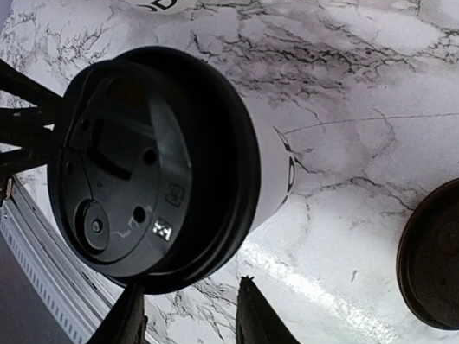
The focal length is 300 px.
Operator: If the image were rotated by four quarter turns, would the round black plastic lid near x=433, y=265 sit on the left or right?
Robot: Right
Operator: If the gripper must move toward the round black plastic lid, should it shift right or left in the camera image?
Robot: Right
